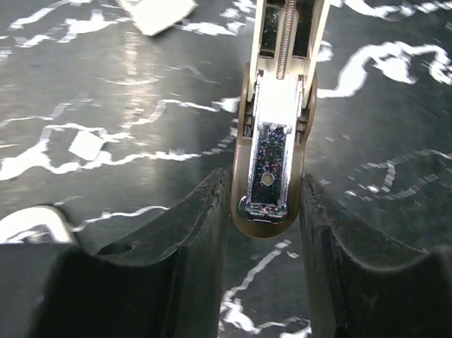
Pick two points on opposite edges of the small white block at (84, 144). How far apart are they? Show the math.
Real size ≈ 1.4 cm
Endpoints: (73, 138), (99, 152)
Apparent size = √((99 - 73)² + (152 - 138)²) = 30 px
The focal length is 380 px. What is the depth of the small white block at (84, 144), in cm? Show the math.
Depth = focal length · real size / apparent size = 380 · 1.4 / 30 = 17.7 cm
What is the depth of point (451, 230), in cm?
22.2
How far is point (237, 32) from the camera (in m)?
0.197
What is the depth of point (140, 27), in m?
0.187
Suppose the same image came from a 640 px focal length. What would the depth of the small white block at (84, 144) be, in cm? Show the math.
Depth = focal length · real size / apparent size = 640 · 1.4 / 30 = 29.9 cm
